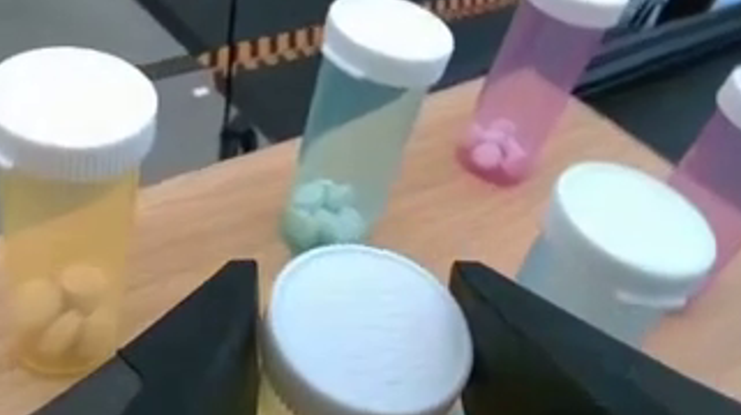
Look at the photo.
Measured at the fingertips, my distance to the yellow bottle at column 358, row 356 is 2.2 centimetres.
